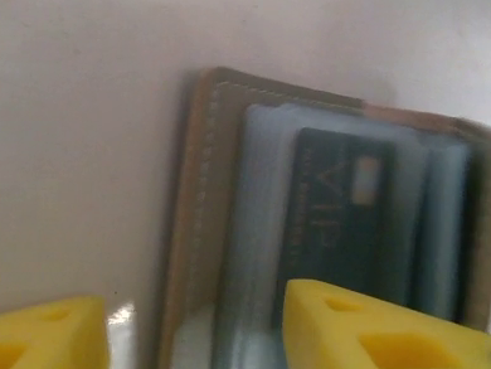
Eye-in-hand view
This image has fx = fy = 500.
hand move to the card holder at (213, 233):
0.4 cm right; 1.1 cm up; 0.8 cm forward.
hand move to the dark credit card at (339, 223):
3.1 cm right; 0.8 cm up; 1.5 cm forward.
